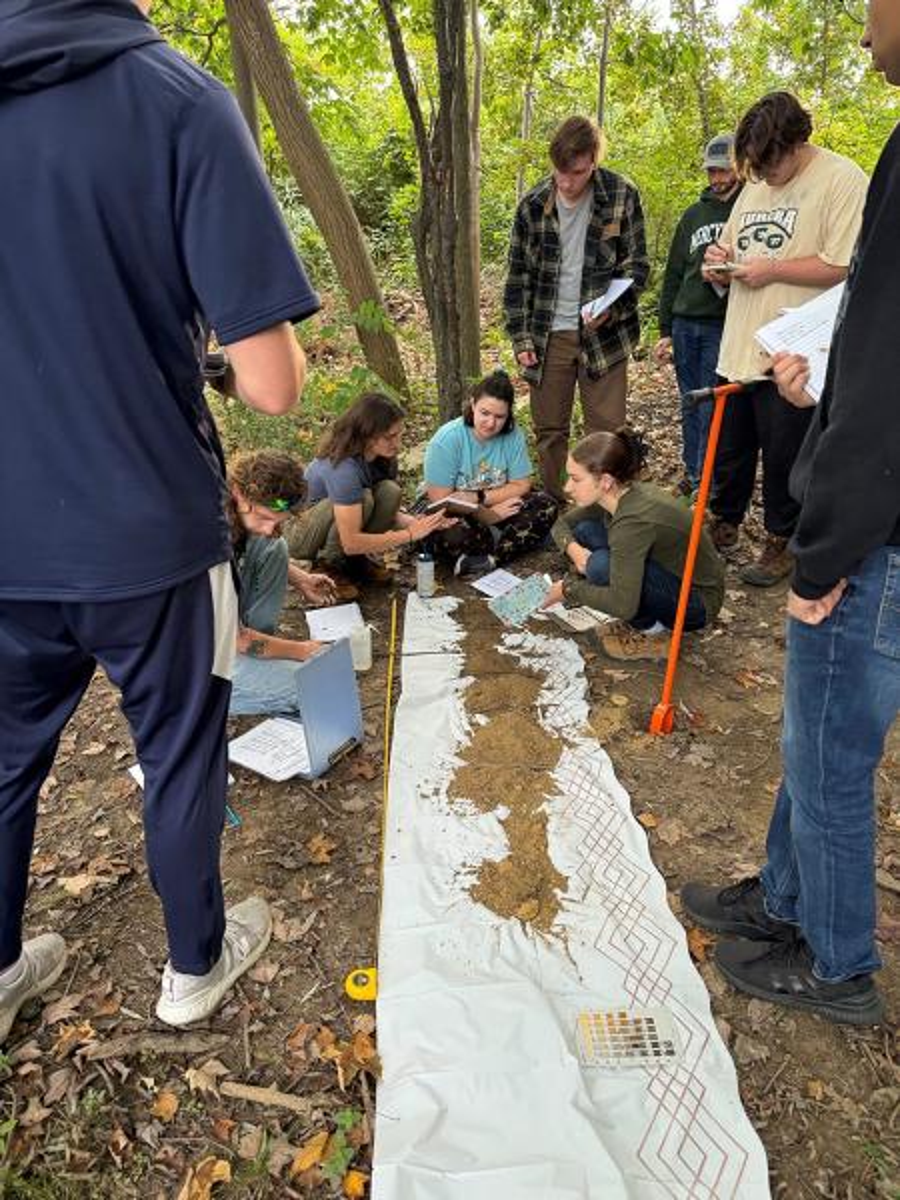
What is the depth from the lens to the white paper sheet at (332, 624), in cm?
370.2
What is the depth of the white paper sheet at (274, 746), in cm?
287.5
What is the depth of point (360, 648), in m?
3.454
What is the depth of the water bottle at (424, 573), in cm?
400.4
